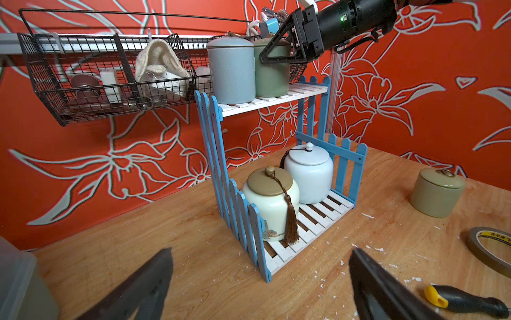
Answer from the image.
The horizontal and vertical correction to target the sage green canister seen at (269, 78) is 1 in right and 2 in up.
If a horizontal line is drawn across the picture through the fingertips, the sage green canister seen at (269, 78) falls above it.
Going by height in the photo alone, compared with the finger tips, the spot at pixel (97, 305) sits lower.
